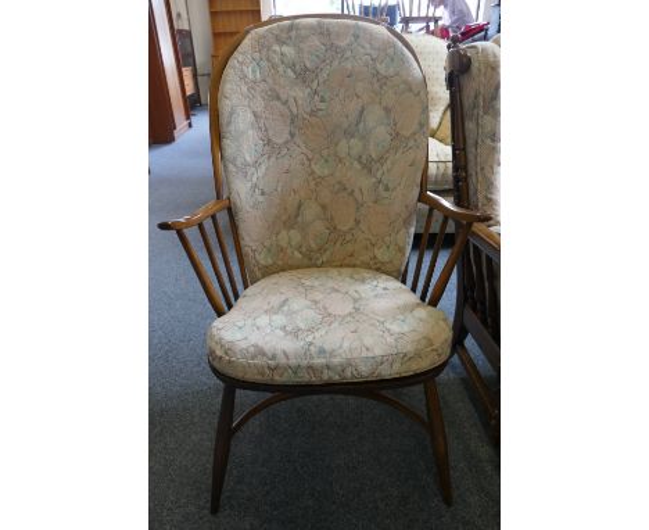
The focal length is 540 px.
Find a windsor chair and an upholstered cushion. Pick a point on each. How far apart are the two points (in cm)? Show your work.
Windsor chair: at (321, 224), depth ≈ 140.5 cm
Upholstered cushion: at (322, 146), depth ≈ 136.2 cm
Difference in the image plane ≈ 19.1 cm
Depth difference = 140.5 − 136.2 = 4.3 cm
Straight-line distance = √(difference in the image plane² + depth difference²) = √(19.1² + 4.3²) = 19.6 cm
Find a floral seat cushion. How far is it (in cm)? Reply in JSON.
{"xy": [327, 329], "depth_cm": 109.5}
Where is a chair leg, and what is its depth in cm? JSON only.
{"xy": [222, 446], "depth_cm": 119.3}
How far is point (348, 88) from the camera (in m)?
1.326
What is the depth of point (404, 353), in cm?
105.8
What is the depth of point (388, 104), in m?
1.327
